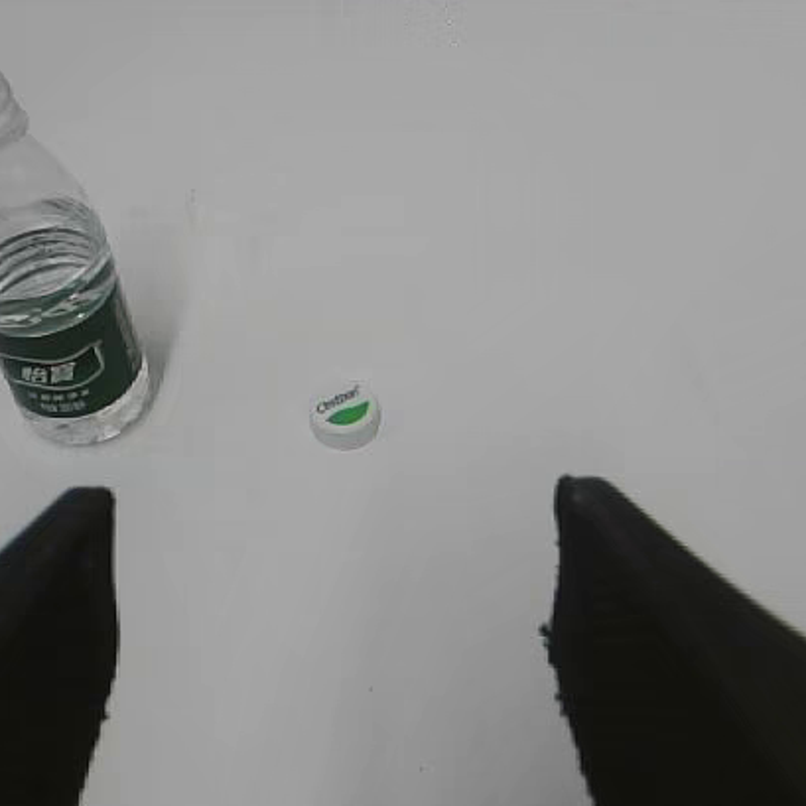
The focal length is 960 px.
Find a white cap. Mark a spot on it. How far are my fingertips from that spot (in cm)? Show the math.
Where the fingertips would meet: pixel (336, 560), depth ≈ 12.1 cm
White cap: pixel (347, 408), depth ≈ 42.2 cm
Ahead = object depth - fingertip depth = 42.2 - 12.1 = 30.1 cm
Right of the fingertips ≈ 0.2 cm
Down from the fingertips ≈ -0.3 cm
Total distance = sqrt(ahead^2 + right^2 + down^2) = sqrt(30.1^2 + 0.2^2 + (-0.3)^2) = 30.1 cm
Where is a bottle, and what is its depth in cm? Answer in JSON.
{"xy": [28, 247], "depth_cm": 35.9}
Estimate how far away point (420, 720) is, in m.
0.348
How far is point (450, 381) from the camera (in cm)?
45.0
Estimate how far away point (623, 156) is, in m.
0.553
